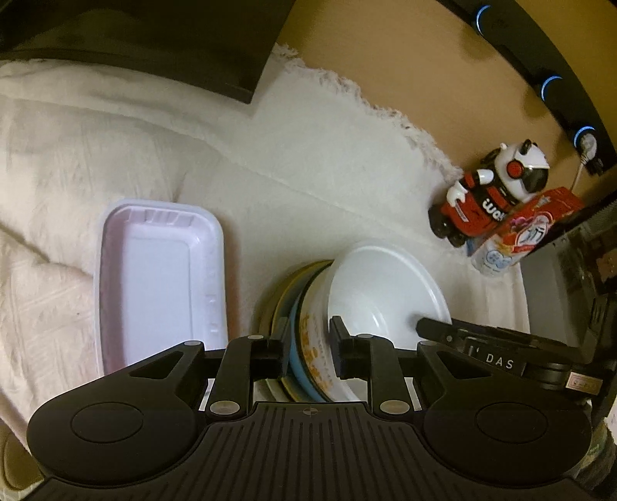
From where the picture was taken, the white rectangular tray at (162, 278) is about 25 cm away.
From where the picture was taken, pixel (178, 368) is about 7 cm away.
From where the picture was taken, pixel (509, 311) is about 49 cm away.
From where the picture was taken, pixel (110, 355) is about 18 cm away.
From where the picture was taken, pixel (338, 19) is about 30 cm away.
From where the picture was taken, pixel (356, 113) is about 40 cm away.
